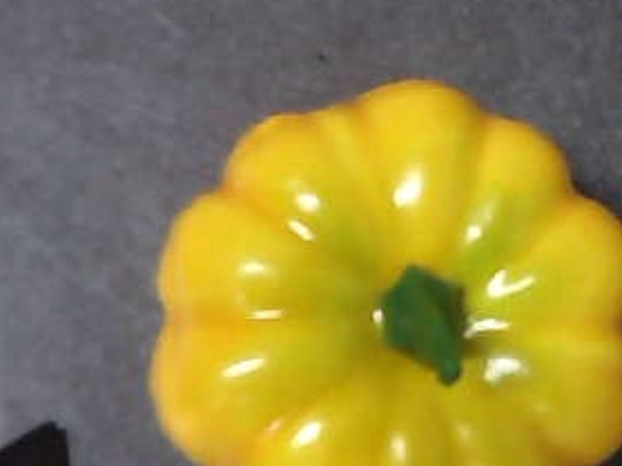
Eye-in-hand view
### Which one is farther, camera-wise: the surface at (x=25, y=224) or the pumpkin at (x=397, y=328)?
The surface at (x=25, y=224)

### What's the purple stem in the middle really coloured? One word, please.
Green

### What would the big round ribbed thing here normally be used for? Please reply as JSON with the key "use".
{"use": "decoration or pretend play"}

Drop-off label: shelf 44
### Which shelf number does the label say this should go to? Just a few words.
Shelf 44

### In this picture, how far from the camera is the surface at (x=554, y=250)?
0.153m

### how far between the pumpkin at (x=397, y=328) and the surface at (x=288, y=288)
0.017m

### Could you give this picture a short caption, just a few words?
Shiny ribbed pumpkin on grey surface

### Find the depth of the surface at (x=288, y=288).
0.148m

